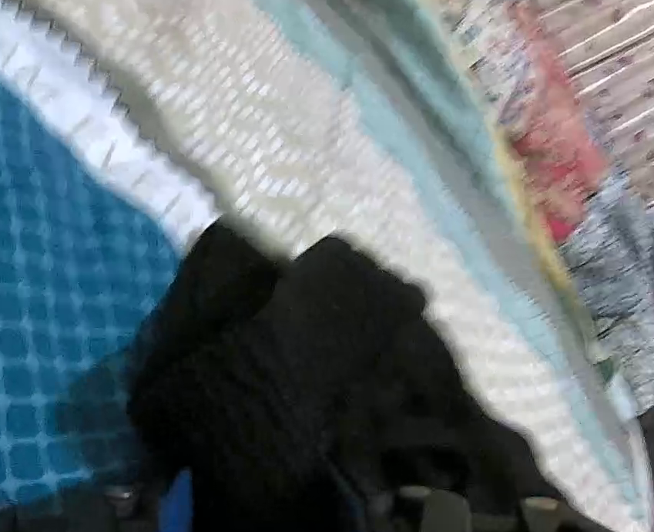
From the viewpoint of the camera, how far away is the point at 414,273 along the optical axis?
456mm

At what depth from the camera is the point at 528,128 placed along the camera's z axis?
0.79 metres

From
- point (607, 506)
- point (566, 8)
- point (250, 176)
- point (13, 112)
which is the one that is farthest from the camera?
point (566, 8)

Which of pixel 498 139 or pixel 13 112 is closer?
pixel 13 112

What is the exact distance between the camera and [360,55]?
0.61 m

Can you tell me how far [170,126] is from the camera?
0.26m

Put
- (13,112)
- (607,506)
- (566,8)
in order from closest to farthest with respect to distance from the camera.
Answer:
1. (13,112)
2. (607,506)
3. (566,8)

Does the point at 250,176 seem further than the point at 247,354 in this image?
Yes

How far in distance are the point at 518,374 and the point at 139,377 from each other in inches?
19.00

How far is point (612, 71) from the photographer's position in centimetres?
135.5

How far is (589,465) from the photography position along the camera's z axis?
0.67 metres

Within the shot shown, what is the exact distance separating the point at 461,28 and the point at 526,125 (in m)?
0.17

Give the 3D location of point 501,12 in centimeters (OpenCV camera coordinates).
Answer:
(29.1, -41.8, 85.0)

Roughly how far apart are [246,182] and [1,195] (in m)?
0.14

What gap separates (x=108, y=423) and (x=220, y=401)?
0.133 ft

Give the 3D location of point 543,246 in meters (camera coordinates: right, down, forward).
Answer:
(0.320, -0.034, 0.808)

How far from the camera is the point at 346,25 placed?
0.64 meters

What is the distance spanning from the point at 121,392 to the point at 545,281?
29.22 inches

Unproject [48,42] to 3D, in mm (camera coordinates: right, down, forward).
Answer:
(-121, -104, 223)

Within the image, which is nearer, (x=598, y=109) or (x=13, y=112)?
(x=13, y=112)

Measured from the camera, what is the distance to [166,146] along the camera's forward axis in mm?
256

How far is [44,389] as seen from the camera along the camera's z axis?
15.4cm

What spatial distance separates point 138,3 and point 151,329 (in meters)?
0.22
